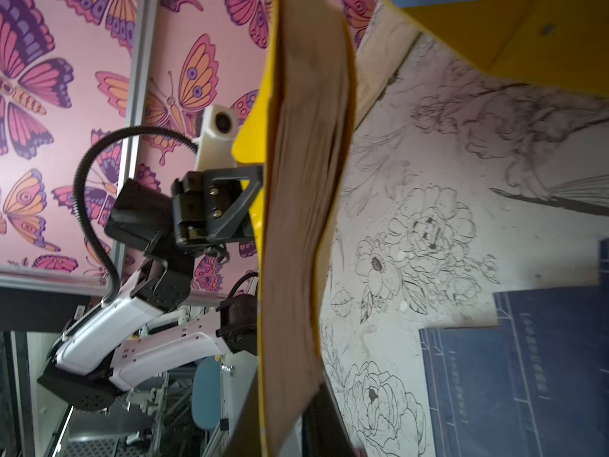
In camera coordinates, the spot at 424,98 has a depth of 13.8 inches.
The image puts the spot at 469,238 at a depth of 10.5 inches.
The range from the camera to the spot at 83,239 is 24.3 inches.
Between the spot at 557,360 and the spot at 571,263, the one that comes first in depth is the spot at 557,360.
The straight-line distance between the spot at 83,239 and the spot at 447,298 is 31.1 inches.
